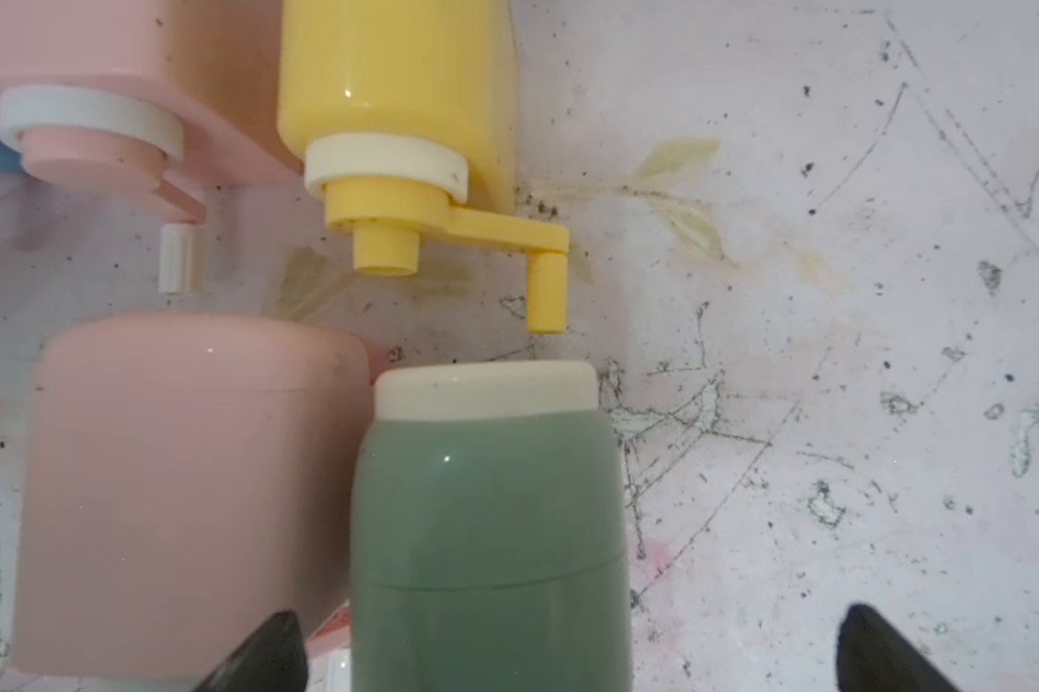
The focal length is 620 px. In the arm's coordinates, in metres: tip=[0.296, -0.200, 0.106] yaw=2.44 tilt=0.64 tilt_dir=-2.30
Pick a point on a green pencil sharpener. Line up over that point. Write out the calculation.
Green pencil sharpener: at (493, 570)
Where the gripper would land: (571, 612)
Offset right in the image ≈ -0.013 m
Offset up in the image ≈ 0.007 m
Image right, in the arm's axes = (cos(yaw), sin(yaw)) = (cos(2.44), sin(2.44)) = (-0.764, 0.645)
Image up, in the arm's axes = (-sin(yaw), cos(yaw)) = (-0.645, -0.764)
Move = offset right × image right + offset up × image up = -0.013 × (-0.764, 0.645) + 0.007 × (-0.645, -0.764) = (0.005, -0.014) m
Target = tip + move = (0.296, -0.200) + (0.005, -0.014) = (0.301, -0.214) m
Distance to move = √(0.005² + (-0.014)²) = 0.015 m
Lined up to begin with (within 0.02 m)? 0.015 < 0.02, so yes
